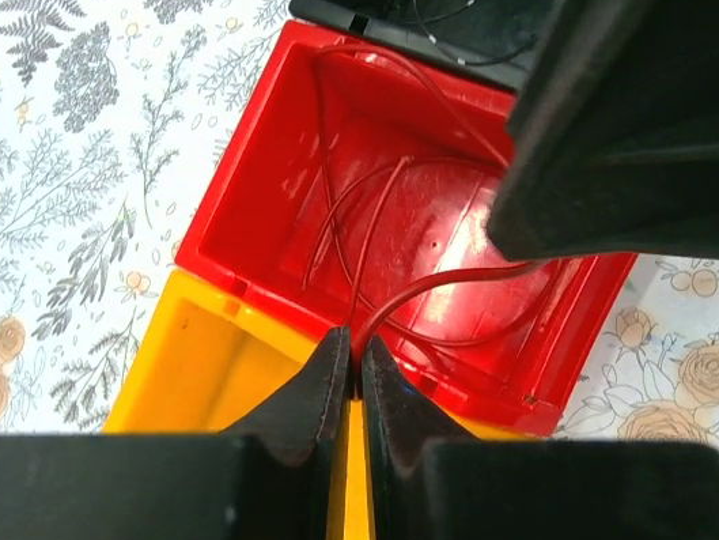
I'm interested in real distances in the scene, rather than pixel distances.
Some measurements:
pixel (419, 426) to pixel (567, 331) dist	17 cm
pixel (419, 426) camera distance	8 cm
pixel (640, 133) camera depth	9 cm
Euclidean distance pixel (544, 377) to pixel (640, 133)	16 cm
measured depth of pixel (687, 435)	25 cm
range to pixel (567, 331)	23 cm
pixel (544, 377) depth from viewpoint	22 cm
